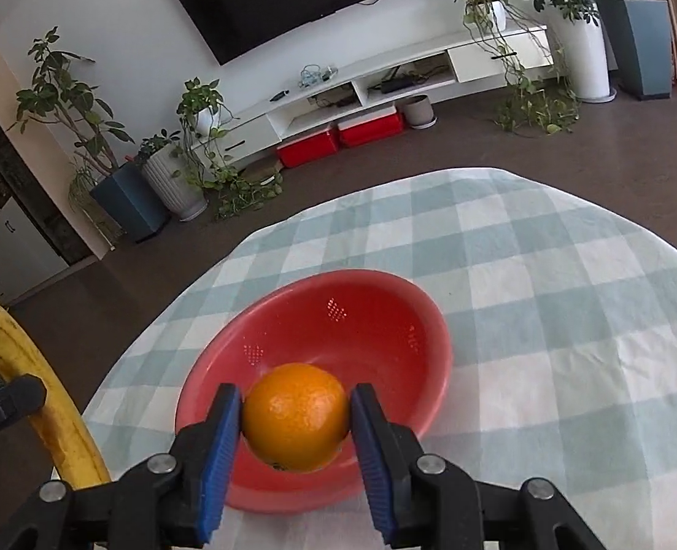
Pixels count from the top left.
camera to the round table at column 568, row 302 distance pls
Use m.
0.254 metres.

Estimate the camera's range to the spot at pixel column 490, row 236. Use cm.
34.7 centimetres.

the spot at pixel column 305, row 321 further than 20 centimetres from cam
Yes.

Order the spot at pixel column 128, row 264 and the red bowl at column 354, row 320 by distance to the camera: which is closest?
The red bowl at column 354, row 320.

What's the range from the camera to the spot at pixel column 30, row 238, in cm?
268.1 centimetres.

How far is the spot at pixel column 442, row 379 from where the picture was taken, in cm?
19.1 centimetres.

